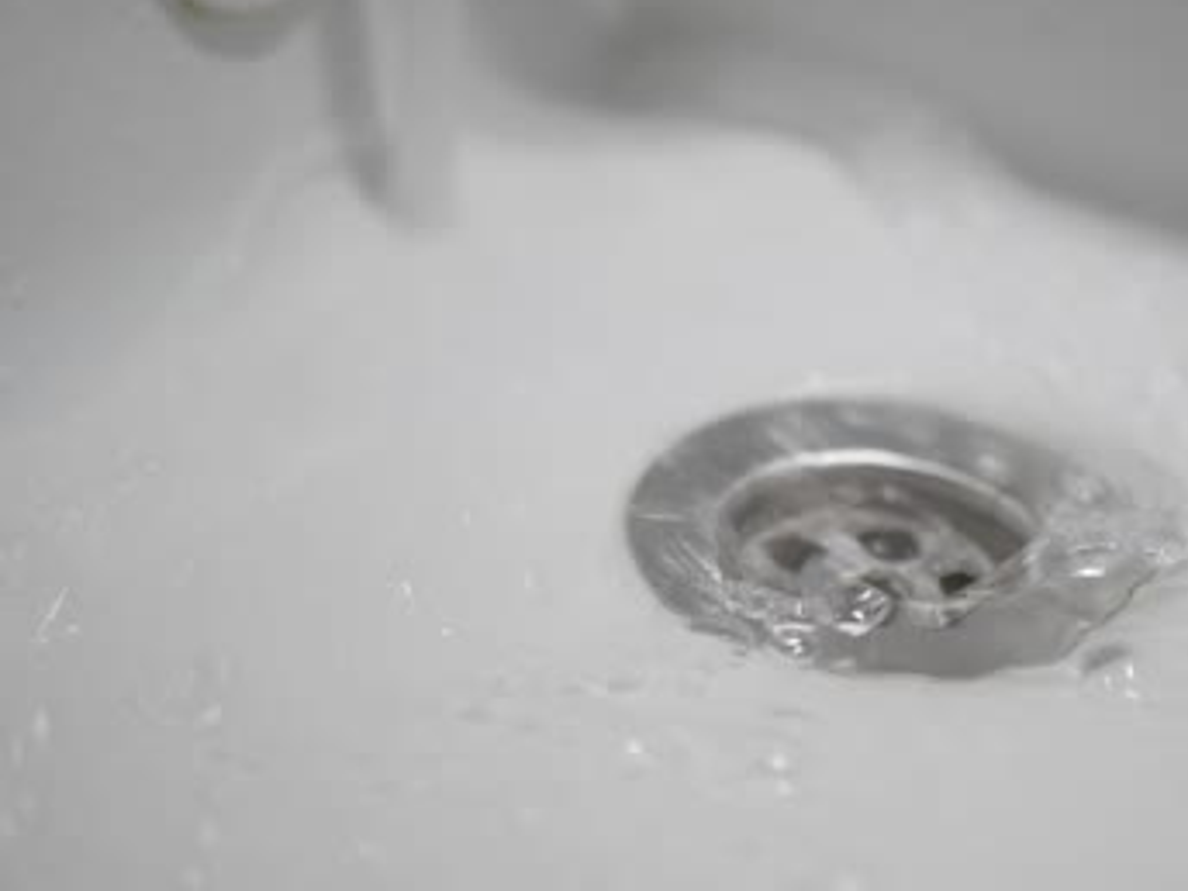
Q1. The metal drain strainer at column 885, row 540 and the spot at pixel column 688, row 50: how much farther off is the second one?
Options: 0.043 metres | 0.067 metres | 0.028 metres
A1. 0.067 metres

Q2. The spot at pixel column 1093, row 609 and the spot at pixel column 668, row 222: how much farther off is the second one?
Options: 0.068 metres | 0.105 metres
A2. 0.068 metres

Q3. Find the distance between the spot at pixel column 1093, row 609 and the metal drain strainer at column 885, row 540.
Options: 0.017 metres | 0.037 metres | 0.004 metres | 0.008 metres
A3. 0.037 metres

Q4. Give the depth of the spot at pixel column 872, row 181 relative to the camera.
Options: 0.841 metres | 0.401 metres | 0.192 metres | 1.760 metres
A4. 0.401 metres

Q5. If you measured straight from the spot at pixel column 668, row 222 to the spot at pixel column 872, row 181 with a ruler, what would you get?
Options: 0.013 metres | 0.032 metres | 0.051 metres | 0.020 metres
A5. 0.032 metres

